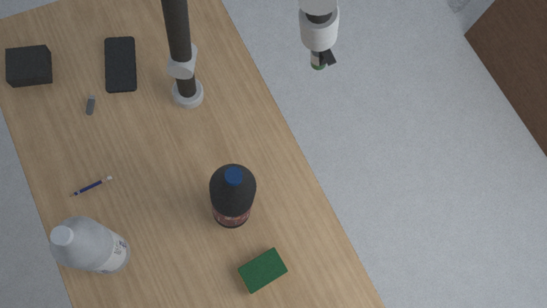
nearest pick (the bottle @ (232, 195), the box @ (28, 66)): The bottle
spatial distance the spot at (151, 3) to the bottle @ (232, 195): 67.8 centimeters
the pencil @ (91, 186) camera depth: 101.4 centimeters
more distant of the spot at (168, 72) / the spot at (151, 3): The spot at (151, 3)
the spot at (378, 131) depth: 193.5 centimeters
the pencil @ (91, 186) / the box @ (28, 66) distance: 33.2 centimeters
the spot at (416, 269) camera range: 176.4 centimeters
